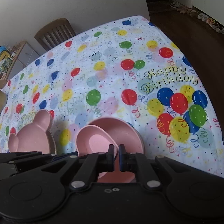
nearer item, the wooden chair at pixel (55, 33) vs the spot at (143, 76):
spot at (143, 76)
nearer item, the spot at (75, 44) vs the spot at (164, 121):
spot at (164, 121)
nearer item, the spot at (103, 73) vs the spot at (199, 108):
spot at (199, 108)
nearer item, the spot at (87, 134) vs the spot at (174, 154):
spot at (87, 134)
